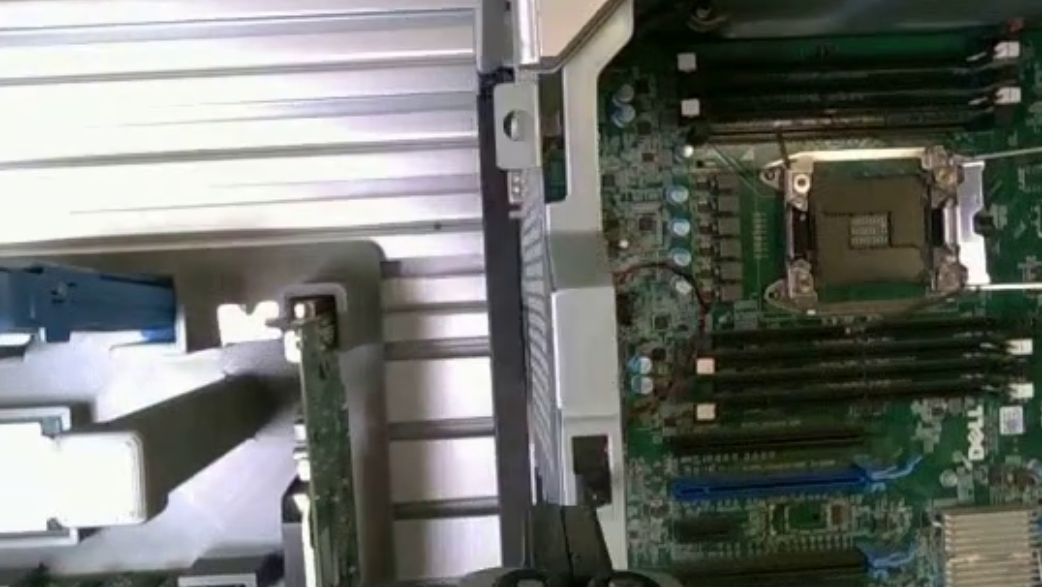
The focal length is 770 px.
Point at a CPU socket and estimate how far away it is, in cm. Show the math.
Pixel: (866, 212)
Endpoints: (787, 233), (951, 228)
Size in the image = √((951 − 787)² + (233 − 228)²) = 164 px
Actual size ≈ 7.8 cm
Depth = focal length × actual size / size in the image = 770 × 7.8 / 164 = 36.6 cm
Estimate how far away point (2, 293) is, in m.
0.207
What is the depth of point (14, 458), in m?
0.347
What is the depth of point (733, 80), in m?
0.352
